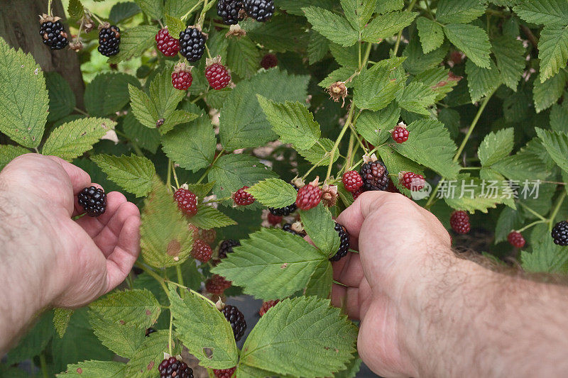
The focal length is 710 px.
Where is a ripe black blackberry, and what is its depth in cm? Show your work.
Pixel: (235, 320)
Edge pixels: (227, 304), (242, 336)
Size in pixels = sqrt((242 - 227)^2 + (336 - 304)^2) = 35 px
True size: about 2.5 cm
Depth = focal length * true size / size in pixels = 710 * 2.5 / 35 = 50.7 cm
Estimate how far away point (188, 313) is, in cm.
45.8
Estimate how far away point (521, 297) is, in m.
0.425
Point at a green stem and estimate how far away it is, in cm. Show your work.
Pixel: (473, 125)
Edge pixels: (454, 161), (495, 88)
Size in pixels = sqrt((495 - 454)^2 + (161 - 88)^2) = 84 px
True size: about 7.6 cm
Depth = focal length * true size / size in pixels = 710 * 7.6 / 84 = 64.2 cm
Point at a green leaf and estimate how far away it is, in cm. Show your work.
Pixel: (271, 264)
Edge pixels: (211, 270), (326, 257)
Size in pixels = sqrt((326 - 211)^2 + (270 - 257)^2) = 116 px
True size: about 7.9 cm
Depth = focal length * true size / size in pixels = 710 * 7.9 / 116 = 48.4 cm
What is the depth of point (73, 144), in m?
0.536
